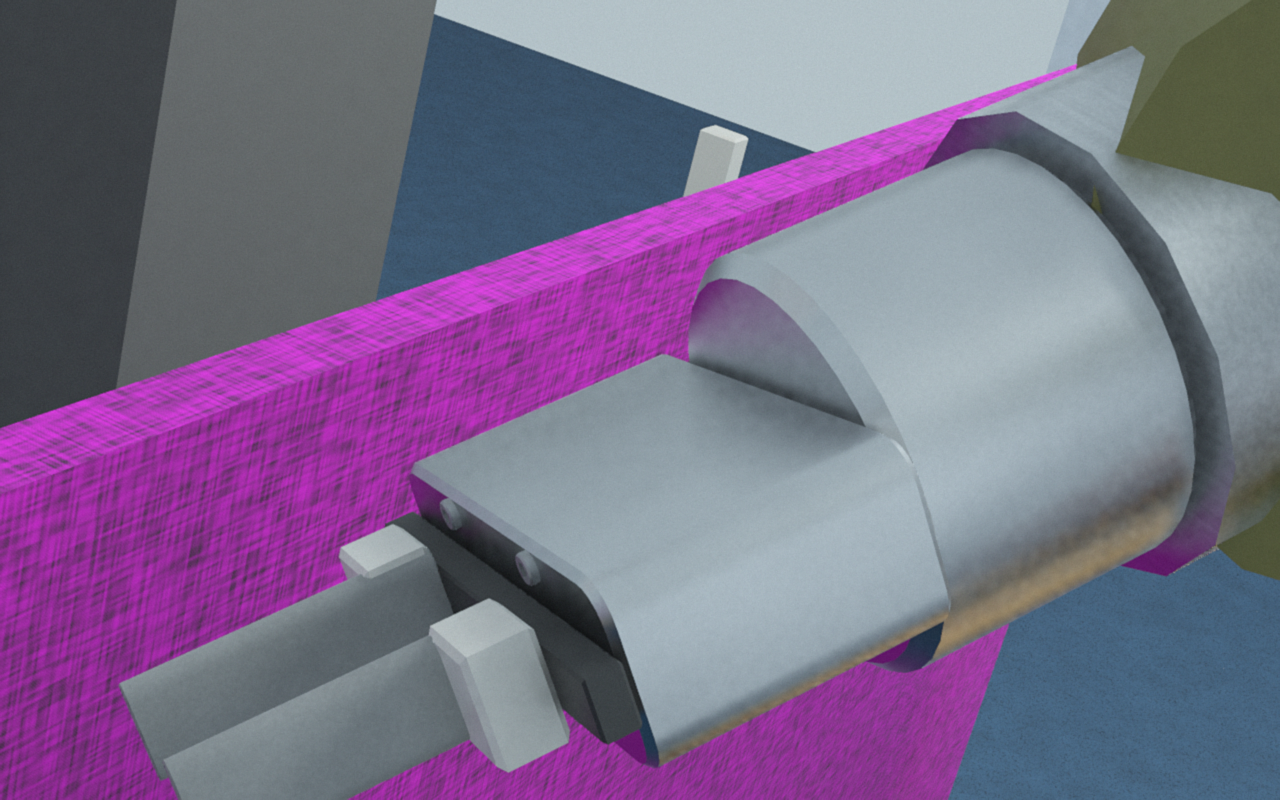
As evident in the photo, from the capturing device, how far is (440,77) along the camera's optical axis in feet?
17.343

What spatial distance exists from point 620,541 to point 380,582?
0.053m

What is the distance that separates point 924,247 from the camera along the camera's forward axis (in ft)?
0.987

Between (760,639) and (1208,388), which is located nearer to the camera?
(760,639)

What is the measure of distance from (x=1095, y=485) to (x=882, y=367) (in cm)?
3.9

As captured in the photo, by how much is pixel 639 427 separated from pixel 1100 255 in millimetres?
74

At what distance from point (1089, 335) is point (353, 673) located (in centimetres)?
11.6

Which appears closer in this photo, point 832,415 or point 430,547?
point 832,415

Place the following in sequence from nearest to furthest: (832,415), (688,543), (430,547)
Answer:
(688,543) → (832,415) → (430,547)

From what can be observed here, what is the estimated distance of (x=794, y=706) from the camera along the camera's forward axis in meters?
1.019

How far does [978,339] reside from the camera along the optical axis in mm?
293

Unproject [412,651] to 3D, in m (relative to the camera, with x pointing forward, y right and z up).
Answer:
(0.278, -0.031, -0.034)

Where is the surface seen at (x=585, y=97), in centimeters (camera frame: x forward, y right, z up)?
(546.1, -14.6, 81.0)

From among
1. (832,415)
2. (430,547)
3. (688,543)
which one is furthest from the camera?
(430,547)

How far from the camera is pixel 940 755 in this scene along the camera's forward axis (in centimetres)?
147.1

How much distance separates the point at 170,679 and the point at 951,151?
0.153 meters

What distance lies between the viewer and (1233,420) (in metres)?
0.301

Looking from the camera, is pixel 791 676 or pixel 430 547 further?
pixel 430 547

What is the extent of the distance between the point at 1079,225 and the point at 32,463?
21.4cm

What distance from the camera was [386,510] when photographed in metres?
0.535

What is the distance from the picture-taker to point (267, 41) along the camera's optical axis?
1.780 m

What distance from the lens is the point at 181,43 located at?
1.674 metres

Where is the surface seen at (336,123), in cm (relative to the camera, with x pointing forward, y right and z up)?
(192.8, -28.7, 26.1)
